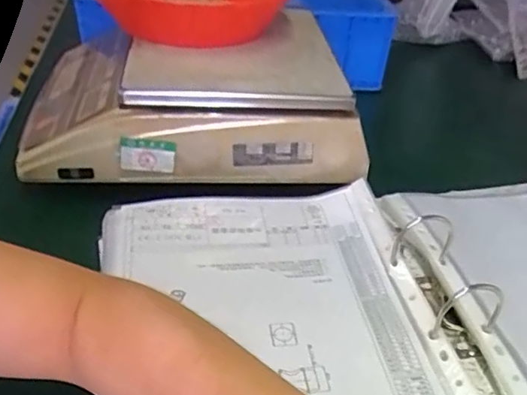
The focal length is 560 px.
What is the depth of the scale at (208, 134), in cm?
61.1
